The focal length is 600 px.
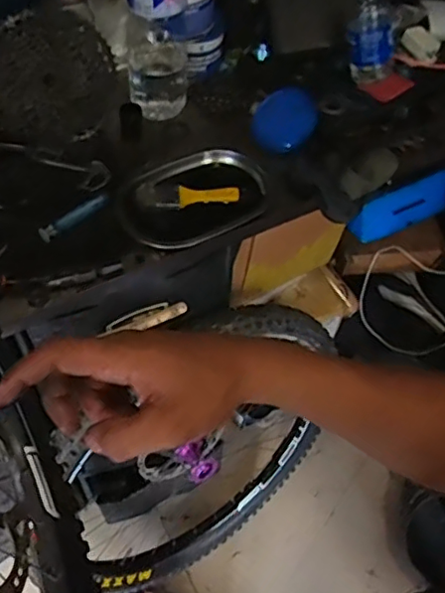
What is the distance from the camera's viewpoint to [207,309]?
0.93 metres

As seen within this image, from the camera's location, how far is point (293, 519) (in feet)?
4.68

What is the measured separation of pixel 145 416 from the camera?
0.36 metres

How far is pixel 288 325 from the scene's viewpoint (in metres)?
1.02

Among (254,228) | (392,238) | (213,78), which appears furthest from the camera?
(392,238)

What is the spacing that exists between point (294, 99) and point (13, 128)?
43.0cm

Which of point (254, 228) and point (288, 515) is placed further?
point (288, 515)

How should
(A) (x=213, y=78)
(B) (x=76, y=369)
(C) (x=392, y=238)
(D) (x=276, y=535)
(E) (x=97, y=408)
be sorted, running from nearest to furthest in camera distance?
(B) (x=76, y=369) → (E) (x=97, y=408) → (A) (x=213, y=78) → (C) (x=392, y=238) → (D) (x=276, y=535)

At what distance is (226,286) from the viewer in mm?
942

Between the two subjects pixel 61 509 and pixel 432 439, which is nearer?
pixel 432 439

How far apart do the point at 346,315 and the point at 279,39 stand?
0.60 metres

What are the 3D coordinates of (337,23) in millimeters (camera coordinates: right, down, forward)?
(175, -418, 909)

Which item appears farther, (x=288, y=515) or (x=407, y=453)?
(x=288, y=515)

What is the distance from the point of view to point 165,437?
1.180ft

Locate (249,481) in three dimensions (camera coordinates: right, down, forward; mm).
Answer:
(62, 428, 1400)

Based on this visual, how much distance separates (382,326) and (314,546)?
0.54 m

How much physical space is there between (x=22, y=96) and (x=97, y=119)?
11.6cm

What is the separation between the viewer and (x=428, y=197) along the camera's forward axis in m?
1.27

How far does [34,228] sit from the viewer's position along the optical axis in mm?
799

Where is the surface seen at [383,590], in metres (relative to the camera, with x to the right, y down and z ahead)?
(0.361, 0.659, 1.376)

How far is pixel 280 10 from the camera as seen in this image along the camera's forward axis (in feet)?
3.17

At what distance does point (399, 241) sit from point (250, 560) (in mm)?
792

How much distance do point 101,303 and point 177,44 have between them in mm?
427
